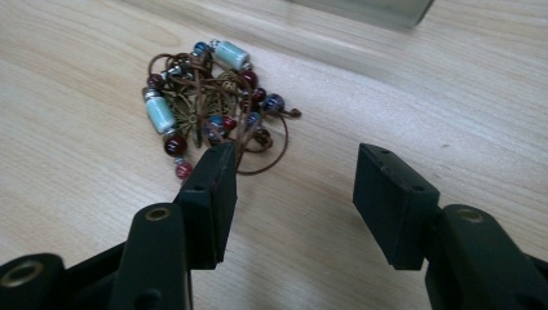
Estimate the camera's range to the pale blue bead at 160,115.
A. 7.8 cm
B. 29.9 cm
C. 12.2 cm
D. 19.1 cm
C
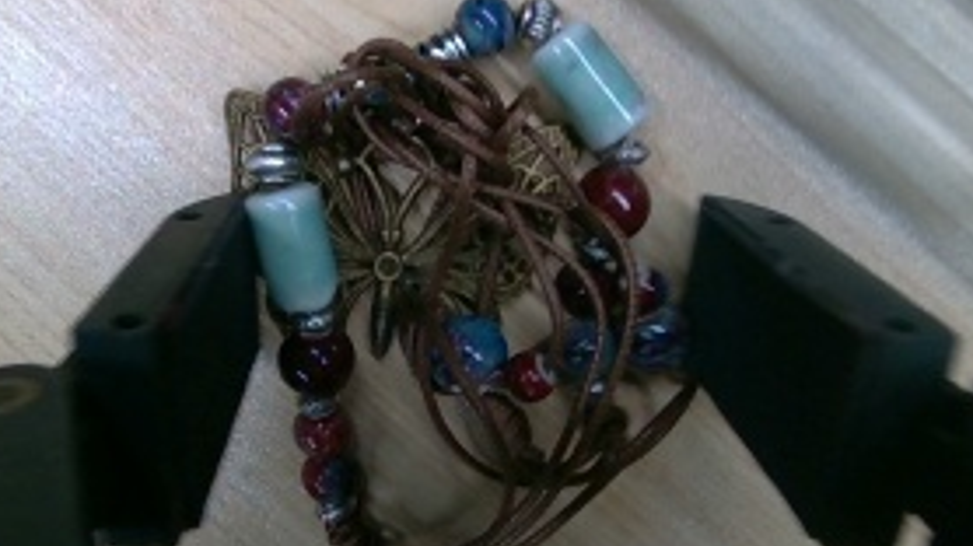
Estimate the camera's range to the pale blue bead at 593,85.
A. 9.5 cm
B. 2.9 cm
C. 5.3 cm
A
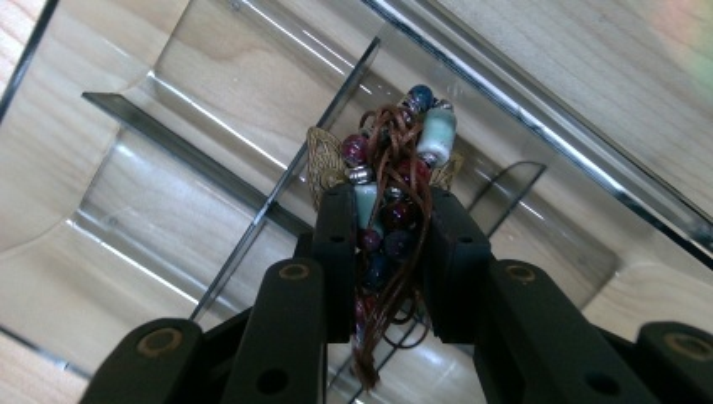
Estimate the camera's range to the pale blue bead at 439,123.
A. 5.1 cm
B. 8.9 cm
B
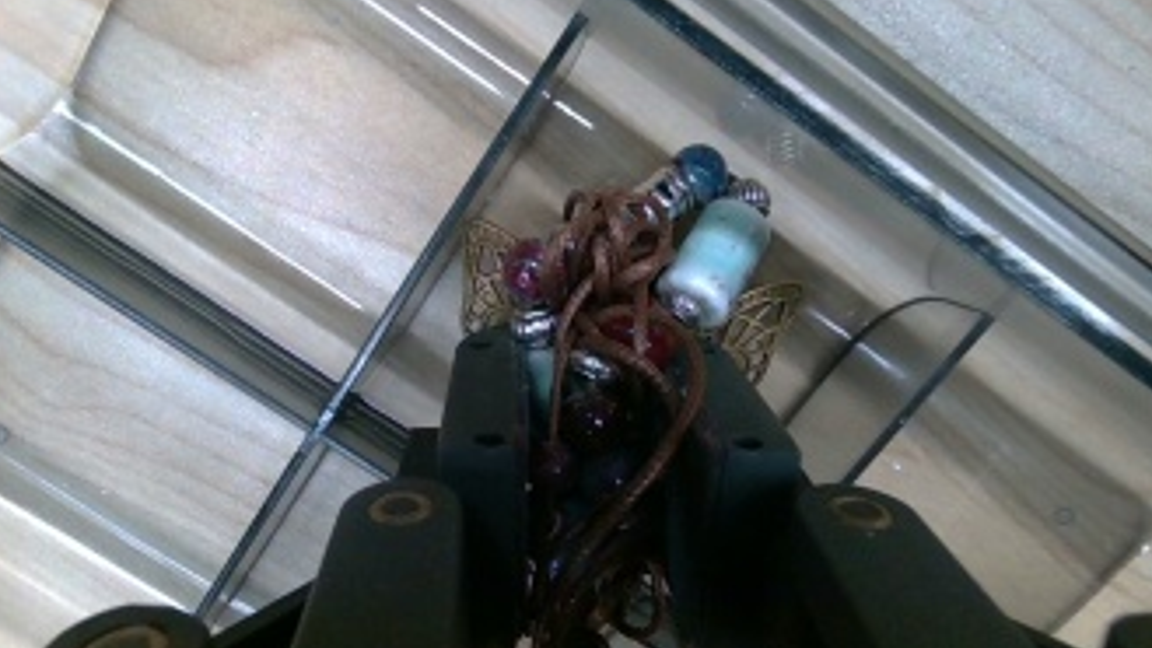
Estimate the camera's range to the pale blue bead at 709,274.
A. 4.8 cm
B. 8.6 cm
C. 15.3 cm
B
